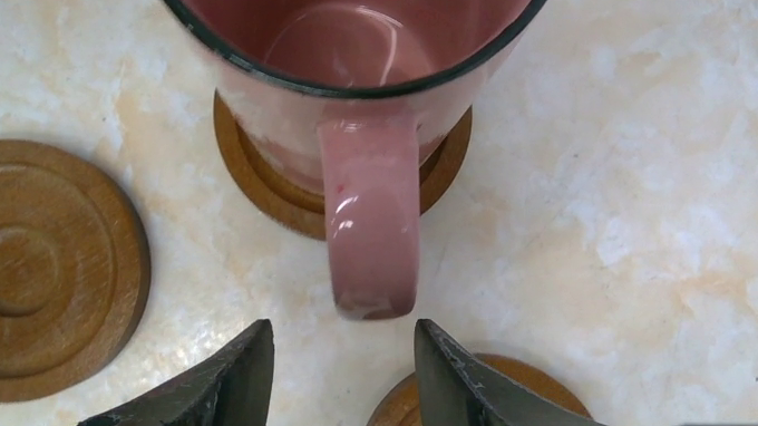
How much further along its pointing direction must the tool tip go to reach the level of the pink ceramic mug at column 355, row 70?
0.113 meters ahead.
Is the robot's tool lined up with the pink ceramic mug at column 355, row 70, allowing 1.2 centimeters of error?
No.
